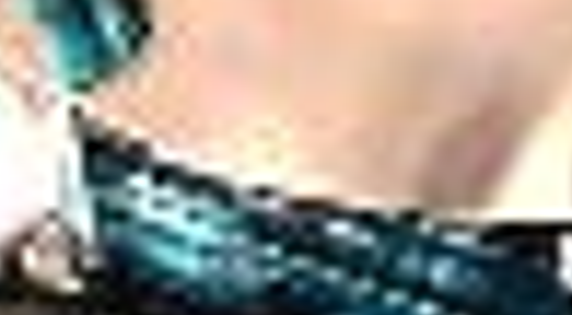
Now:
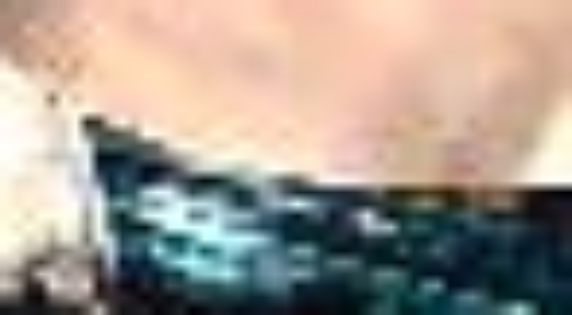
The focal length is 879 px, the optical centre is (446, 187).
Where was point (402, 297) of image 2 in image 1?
[368, 306]
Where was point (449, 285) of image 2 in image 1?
[413, 298]
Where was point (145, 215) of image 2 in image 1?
[124, 203]
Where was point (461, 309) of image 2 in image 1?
out of view
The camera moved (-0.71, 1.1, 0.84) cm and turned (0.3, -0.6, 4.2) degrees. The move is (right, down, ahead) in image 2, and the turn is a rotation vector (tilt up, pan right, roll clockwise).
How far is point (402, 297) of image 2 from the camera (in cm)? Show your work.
In image 1: (368, 306)
Lens distortion: small
Without the rotation = (368, 306) rotated by (-0.3, 0.6, -4.2) degrees = (386, 316)
Shift in y = 316 - 297 = 19 px
Pixels from centre = 316 - 187 = 129 px
Depth = (focal length × move down - pixels from centre × move ahead) / shift = (879 × 1.1 - 129 × 0.84) / 19 = (966.9 - 108.36) / 19 = 858.54 / 19 = 45.2 cm
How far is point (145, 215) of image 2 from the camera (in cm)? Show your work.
In image 1: (124, 203)
Lens distortion: too large to triangulate
Depth ≈ 51.4 cm
